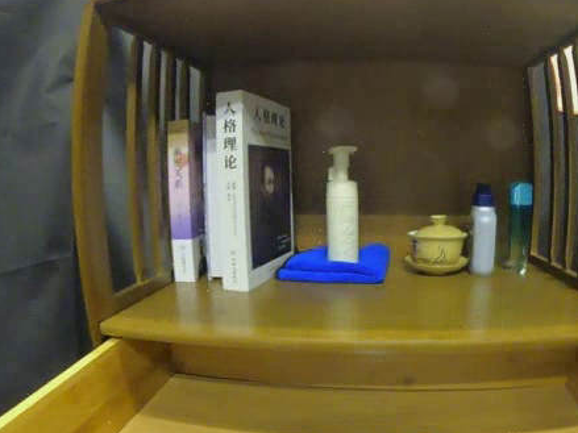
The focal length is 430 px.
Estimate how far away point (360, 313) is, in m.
0.419
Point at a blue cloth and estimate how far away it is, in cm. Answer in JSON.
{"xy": [306, 267], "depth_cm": 55.9}
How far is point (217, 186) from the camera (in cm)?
49.5
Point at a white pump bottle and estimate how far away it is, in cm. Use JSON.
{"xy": [340, 188], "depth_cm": 57.8}
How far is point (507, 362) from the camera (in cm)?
42.9
